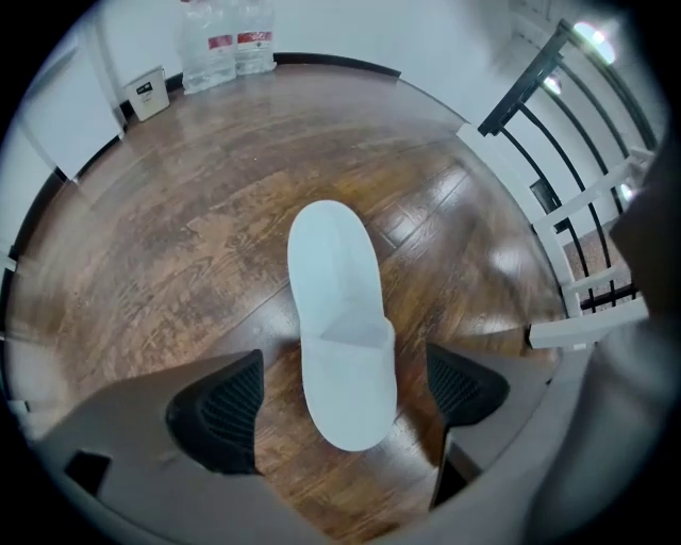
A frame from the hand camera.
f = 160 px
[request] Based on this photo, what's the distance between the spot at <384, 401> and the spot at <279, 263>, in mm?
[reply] Approximately 230 mm.
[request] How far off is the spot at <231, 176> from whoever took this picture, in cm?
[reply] It's about 22.8 cm away.
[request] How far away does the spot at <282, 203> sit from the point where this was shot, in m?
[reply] I'd estimate 0.234 m.
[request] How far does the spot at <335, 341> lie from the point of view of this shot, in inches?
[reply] The camera is 7.2 in from the spot at <335, 341>.
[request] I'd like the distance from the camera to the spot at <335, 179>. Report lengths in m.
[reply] 0.276 m.
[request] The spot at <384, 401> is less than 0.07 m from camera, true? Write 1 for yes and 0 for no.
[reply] 0
